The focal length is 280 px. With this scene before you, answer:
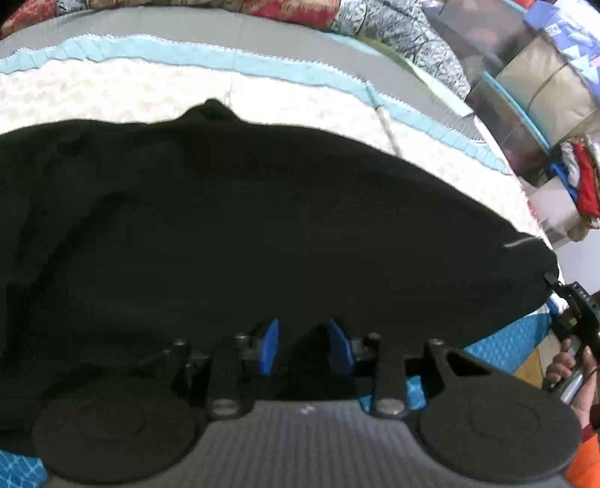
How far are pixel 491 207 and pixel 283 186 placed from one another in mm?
370

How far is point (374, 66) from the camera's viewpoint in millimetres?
481

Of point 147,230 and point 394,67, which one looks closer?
point 147,230

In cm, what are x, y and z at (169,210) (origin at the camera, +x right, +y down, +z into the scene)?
(-8.8, -3.1, 16.3)

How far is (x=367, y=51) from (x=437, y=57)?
245 mm

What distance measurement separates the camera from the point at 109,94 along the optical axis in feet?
0.648

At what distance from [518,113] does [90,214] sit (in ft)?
3.237

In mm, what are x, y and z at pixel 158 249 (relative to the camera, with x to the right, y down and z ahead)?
(-89, -6, 151)

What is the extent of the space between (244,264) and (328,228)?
0.230 ft

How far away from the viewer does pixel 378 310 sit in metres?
0.186

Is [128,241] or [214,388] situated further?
[128,241]

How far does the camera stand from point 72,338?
0.351ft

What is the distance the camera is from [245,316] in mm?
157

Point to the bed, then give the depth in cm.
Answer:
(113, 86), 20.3 cm

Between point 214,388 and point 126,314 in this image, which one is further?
point 126,314

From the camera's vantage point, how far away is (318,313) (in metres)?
0.169

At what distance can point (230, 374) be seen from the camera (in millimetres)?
75

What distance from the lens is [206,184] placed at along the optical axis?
7.10 inches
